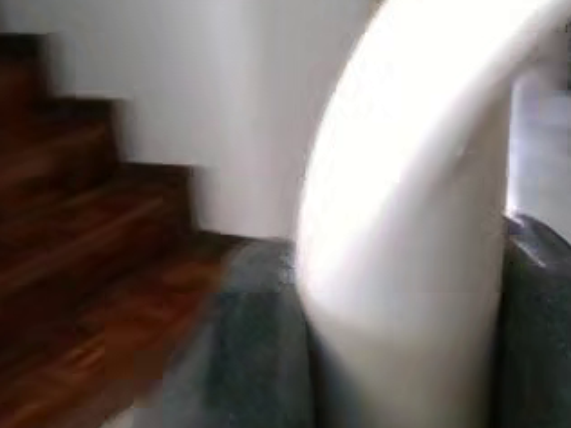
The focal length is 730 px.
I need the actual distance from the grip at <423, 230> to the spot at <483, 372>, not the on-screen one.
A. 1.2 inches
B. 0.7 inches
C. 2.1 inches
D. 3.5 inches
B
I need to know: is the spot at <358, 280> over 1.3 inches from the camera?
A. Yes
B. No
A
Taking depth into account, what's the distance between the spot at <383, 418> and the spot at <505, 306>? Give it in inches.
0.7 inches
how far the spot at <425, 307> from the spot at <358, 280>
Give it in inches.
0.3 inches
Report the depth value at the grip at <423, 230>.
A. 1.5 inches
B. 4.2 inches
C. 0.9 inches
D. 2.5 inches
D
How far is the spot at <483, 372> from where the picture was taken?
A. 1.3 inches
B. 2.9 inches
B
